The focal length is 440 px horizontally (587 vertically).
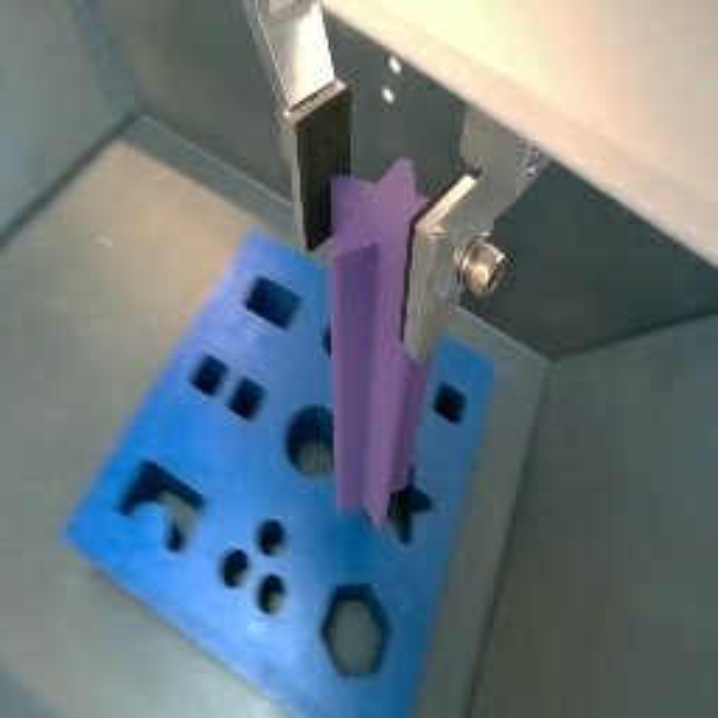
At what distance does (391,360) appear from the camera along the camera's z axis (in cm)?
16.3

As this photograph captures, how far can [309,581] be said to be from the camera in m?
0.275

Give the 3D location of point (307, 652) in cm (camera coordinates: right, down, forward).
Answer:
(-2.6, 13.1, 25.9)

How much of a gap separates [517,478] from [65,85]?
0.541 metres

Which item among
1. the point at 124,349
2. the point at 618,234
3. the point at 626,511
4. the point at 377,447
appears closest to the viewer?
the point at 377,447

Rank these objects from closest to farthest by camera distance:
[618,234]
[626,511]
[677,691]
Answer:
1. [677,691]
2. [626,511]
3. [618,234]

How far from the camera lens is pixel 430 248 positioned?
10.5 centimetres

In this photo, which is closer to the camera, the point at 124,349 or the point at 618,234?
the point at 618,234

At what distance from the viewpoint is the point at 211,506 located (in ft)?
0.949

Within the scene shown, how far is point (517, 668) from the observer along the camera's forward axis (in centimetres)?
28.4

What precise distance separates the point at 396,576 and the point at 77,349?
12.28 inches

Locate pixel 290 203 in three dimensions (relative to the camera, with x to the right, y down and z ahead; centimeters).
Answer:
(-6.6, -12.7, 47.6)

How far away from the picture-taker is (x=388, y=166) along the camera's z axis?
0.412m

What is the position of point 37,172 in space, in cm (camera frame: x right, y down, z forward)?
(-32.1, -14.3, 44.4)

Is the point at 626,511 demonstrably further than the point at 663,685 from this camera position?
Yes

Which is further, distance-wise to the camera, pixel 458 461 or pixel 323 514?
pixel 458 461

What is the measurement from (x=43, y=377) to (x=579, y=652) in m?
0.435

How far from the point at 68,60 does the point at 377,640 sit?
0.528 m

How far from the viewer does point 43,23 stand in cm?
45.2

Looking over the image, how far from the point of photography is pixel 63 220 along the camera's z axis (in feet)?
1.446

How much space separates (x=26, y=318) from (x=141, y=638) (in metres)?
0.247

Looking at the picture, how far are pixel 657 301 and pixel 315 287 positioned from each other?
274mm

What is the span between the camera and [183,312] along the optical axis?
1.340ft
